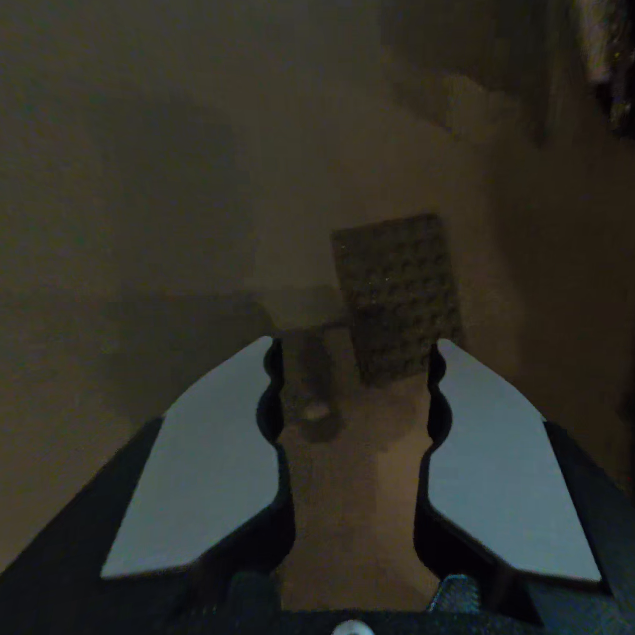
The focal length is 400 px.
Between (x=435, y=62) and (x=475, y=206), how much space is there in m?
0.06

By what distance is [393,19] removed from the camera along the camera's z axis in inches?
6.94

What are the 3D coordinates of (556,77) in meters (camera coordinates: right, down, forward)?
(0.111, -0.107, 0.188)

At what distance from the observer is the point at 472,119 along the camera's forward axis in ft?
0.59

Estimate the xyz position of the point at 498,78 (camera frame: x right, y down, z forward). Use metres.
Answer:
(0.081, -0.102, 0.183)

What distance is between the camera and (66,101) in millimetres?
156

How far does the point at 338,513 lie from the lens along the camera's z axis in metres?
0.16

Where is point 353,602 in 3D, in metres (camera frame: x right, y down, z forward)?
(0.017, 0.126, 0.160)

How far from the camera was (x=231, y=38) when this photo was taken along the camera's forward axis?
166 mm

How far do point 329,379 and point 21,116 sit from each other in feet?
0.45

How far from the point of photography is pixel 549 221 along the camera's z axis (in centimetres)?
18.5

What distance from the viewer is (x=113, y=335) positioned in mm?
154

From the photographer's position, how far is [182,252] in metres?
0.16

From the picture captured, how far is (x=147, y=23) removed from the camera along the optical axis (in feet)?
0.53
